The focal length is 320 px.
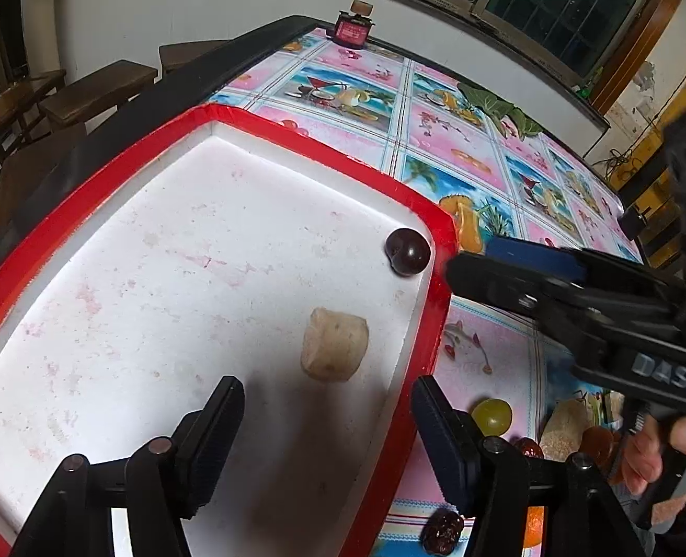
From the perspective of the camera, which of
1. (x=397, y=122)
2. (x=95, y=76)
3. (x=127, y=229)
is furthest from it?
(x=95, y=76)

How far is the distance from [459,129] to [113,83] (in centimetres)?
100.8

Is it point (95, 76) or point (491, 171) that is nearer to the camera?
point (491, 171)

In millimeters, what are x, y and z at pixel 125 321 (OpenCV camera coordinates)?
(-106, 20, 131)

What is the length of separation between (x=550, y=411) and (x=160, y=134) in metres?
0.338

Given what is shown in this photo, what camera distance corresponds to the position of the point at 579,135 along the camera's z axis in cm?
109.7

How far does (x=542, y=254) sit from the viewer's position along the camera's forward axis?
14.9cm

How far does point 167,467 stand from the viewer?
60mm

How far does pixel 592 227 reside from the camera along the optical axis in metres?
0.396

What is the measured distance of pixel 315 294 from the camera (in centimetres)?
17.4

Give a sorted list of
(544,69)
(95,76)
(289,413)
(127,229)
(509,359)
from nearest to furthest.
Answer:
(289,413)
(127,229)
(509,359)
(95,76)
(544,69)

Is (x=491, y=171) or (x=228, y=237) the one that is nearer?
(x=228, y=237)

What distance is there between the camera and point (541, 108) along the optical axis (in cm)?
106.5

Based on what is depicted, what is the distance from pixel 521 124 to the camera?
470 millimetres

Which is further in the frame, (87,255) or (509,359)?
(509,359)

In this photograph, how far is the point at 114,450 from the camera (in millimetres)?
98

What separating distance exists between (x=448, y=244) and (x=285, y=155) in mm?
130

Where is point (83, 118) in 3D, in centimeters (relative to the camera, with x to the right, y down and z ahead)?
(-73.5, -48.1, 61.7)

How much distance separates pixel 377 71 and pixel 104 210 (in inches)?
16.59

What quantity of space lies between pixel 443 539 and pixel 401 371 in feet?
0.308

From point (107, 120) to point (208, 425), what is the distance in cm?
28.3

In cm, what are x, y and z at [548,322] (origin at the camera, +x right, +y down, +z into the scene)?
(6.8, 1.3, 9.0)

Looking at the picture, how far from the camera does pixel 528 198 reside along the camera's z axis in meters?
0.339
